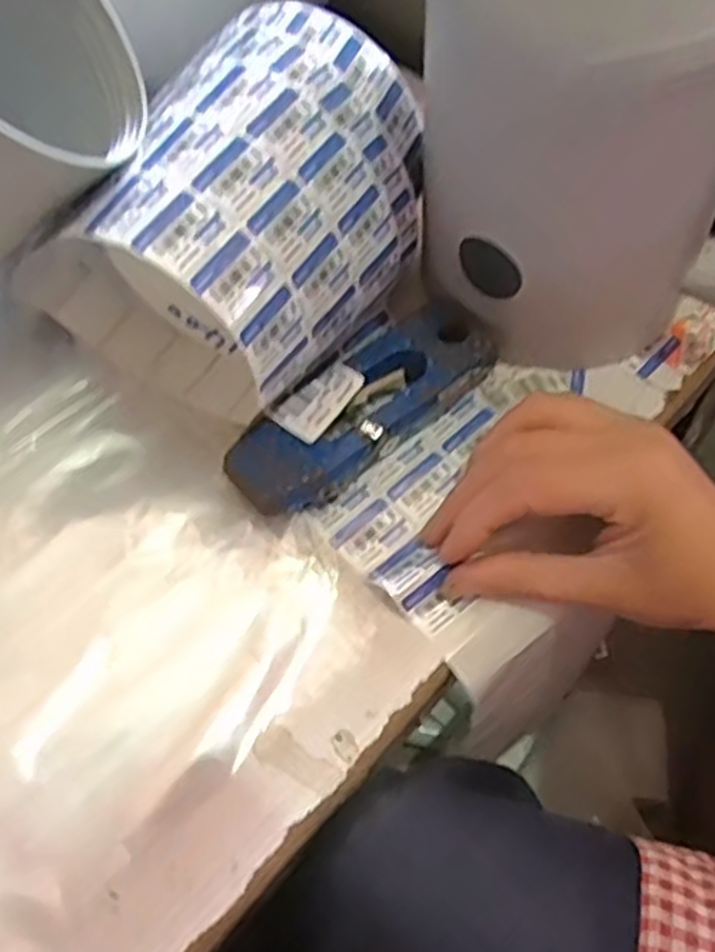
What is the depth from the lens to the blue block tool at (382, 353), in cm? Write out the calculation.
Opposite edges: (248, 502), (464, 318)
Real size parallel to the image plane ≈ 12.8 cm
Size in the image = √((464 - 248)² + (502 - 318)²) = 284 px
Focal length ≈ 830 px
Distance = focal length · real size / size in the image = 830 · 12.8 / 284 = 37.4 cm
